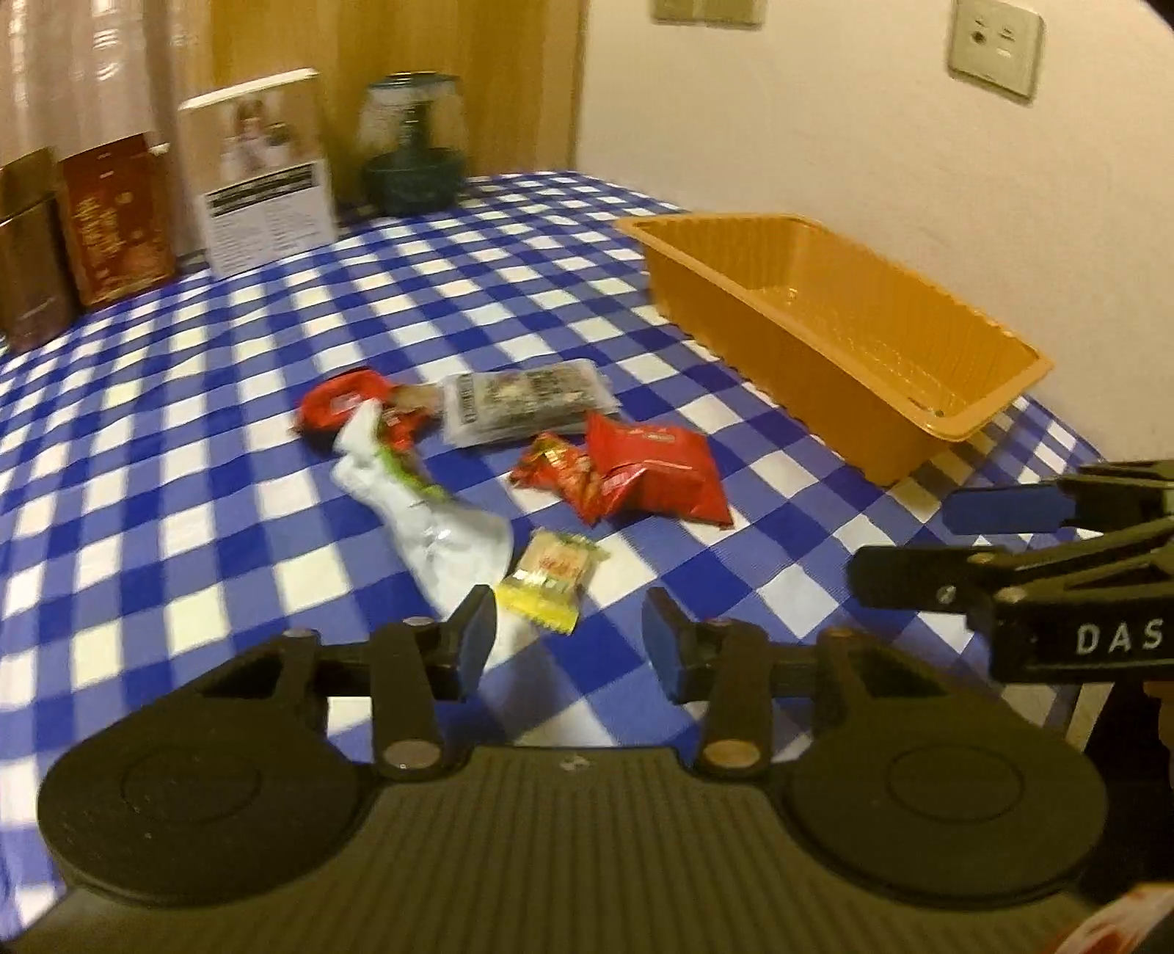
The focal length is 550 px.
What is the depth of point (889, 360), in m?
0.365
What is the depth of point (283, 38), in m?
0.412
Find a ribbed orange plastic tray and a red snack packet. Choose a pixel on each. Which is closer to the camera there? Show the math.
Ribbed orange plastic tray: at (923, 369), depth ≈ 35.3 cm
Red snack packet: at (654, 468), depth ≈ 22.2 cm
Depths: 22.2 < 35.3
Closer: red snack packet
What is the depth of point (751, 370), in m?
0.311
